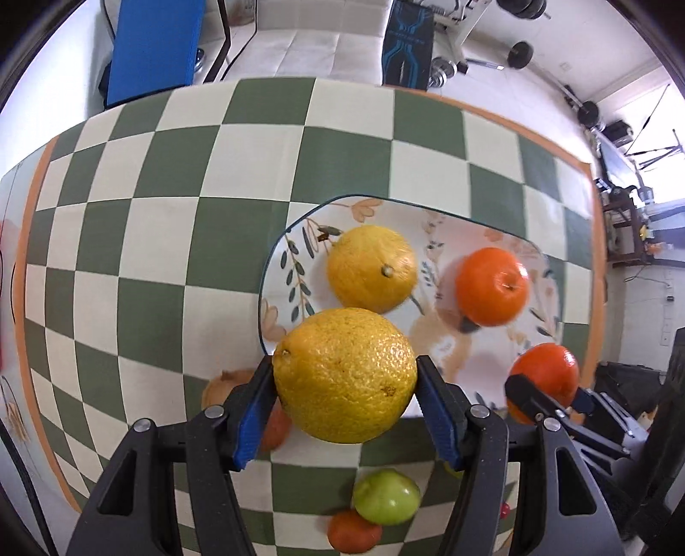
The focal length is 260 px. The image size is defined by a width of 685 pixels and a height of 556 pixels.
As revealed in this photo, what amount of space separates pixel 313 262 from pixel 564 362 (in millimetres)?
194

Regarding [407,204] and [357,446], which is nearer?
[407,204]

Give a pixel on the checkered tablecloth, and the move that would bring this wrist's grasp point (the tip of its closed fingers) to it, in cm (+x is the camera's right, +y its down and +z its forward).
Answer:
[171,214], offset (-14.7, -10.0, 5.1)

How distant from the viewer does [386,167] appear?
8.07 inches

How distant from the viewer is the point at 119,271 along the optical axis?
6.85 inches

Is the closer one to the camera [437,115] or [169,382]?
[169,382]

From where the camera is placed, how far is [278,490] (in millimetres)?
192

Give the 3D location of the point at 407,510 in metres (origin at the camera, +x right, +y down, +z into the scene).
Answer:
(0.052, 0.184, 0.157)

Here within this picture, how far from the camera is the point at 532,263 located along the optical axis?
202 mm

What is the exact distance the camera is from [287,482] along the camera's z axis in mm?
193

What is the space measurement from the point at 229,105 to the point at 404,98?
0.566ft

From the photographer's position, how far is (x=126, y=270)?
0.175 m

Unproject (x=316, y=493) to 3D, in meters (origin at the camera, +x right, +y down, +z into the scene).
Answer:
(-0.027, 0.195, 0.196)

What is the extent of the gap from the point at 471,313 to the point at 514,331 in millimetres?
82

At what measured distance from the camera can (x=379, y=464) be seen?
0.204 m

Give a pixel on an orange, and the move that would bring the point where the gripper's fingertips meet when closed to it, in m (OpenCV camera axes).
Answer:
[491,285], offset (0.102, -0.038, 0.031)

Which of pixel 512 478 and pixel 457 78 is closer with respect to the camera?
pixel 512 478

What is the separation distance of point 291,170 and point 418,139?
12.1 cm

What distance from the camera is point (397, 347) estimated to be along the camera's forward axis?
0.328 ft

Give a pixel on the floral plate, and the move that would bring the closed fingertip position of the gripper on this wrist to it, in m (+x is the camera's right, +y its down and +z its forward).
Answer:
(450, 355), offset (0.088, 0.020, 0.073)
